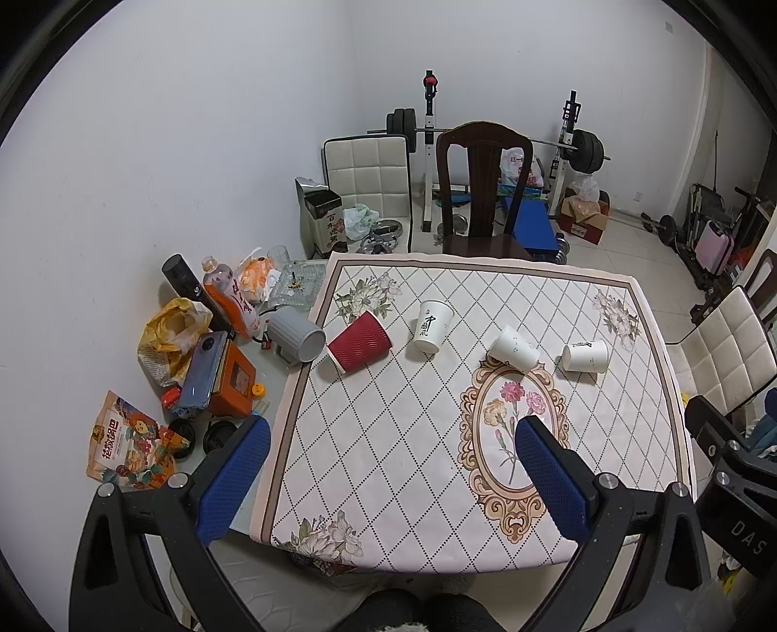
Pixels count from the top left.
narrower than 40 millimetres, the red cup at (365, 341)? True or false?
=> False
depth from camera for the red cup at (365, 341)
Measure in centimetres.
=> That's 55.6 centimetres.
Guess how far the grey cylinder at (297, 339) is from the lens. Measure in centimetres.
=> Maybe 56.0 centimetres.
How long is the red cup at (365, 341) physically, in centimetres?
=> Looks like 11.0 centimetres.
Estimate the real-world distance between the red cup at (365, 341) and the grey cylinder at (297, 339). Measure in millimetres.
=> It comes to 133 millimetres.
